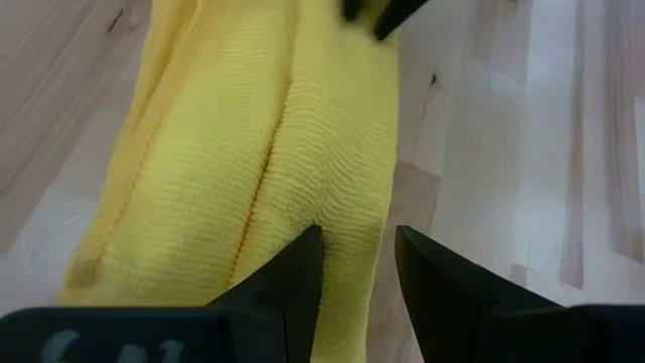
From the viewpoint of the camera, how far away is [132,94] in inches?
4.39

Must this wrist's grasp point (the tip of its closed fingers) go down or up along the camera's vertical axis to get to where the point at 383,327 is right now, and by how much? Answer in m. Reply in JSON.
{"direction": "down", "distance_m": 0.033}

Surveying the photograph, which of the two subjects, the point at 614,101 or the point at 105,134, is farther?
the point at 614,101

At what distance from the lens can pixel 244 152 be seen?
10.8 centimetres

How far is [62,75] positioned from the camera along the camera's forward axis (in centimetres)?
10.5

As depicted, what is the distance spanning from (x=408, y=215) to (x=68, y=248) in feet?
0.381

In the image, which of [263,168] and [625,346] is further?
[263,168]

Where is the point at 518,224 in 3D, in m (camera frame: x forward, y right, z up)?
(0.148, 0.088, -0.018)

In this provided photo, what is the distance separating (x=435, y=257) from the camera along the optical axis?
0.079m

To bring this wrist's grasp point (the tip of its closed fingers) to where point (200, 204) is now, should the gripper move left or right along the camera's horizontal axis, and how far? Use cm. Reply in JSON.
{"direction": "left", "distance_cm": 4.9}

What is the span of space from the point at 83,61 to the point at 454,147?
147 mm

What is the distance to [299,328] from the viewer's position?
70mm

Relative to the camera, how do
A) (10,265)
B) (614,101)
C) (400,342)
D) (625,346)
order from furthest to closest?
(614,101) → (400,342) → (10,265) → (625,346)

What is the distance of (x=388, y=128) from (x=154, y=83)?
0.085m

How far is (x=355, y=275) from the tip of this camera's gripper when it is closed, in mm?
13

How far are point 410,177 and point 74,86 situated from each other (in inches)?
4.94

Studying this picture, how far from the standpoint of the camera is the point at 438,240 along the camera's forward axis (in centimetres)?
13.4

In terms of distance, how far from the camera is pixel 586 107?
0.182 m

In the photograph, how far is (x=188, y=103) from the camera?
0.356 feet

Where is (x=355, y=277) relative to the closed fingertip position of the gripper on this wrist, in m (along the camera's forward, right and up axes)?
(0.003, 0.000, -0.013)

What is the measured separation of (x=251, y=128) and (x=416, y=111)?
0.076 meters

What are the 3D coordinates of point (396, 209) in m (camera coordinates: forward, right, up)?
(0.132, 0.029, -0.010)

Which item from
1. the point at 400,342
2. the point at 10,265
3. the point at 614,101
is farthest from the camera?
the point at 614,101

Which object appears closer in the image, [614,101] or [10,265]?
[10,265]

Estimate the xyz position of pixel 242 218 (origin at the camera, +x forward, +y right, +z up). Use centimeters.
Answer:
(10.7, -2.7, -1.1)

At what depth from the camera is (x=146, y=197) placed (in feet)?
0.324

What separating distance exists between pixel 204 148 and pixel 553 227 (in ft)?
0.523
